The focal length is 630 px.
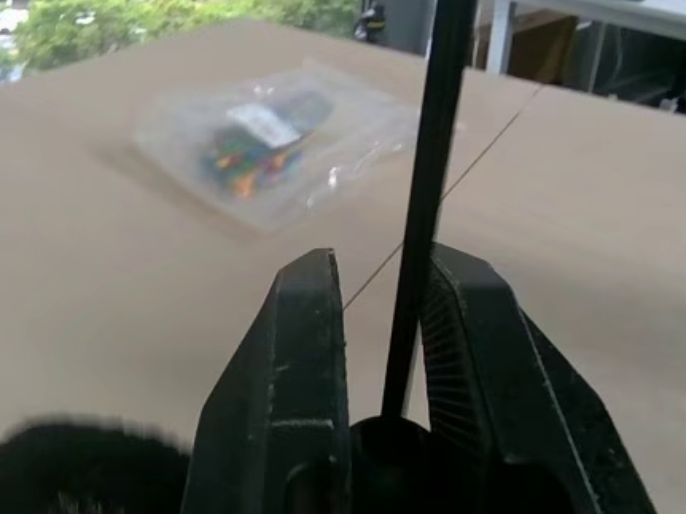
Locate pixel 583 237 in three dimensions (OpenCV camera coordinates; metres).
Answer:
(0.142, -0.012, 0.377)

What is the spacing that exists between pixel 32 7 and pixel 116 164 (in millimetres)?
604

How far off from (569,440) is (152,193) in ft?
1.13

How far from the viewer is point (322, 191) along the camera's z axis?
38.9cm

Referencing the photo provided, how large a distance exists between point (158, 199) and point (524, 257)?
213 millimetres

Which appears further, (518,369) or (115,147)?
(115,147)

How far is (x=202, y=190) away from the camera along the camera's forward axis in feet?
1.22

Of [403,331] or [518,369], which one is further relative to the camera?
[403,331]

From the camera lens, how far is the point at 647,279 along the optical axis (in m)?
0.35

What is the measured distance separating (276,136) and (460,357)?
0.36 meters

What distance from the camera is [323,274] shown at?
86mm

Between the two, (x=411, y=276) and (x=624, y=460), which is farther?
(x=411, y=276)

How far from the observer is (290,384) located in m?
0.07

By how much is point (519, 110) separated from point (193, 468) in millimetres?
534

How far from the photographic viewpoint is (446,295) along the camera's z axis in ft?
0.26

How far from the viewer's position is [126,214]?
1.162ft

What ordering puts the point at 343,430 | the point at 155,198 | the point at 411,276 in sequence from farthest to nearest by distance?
the point at 155,198 > the point at 411,276 > the point at 343,430

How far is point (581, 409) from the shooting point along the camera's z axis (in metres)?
0.07

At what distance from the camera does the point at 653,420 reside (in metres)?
0.26

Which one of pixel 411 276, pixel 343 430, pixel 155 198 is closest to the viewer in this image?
pixel 343 430

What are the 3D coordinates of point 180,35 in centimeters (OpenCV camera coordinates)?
(-17.5, -23.9, 65.7)

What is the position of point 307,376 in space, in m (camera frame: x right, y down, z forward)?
(-0.004, 0.013, 0.067)

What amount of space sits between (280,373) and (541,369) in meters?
0.03
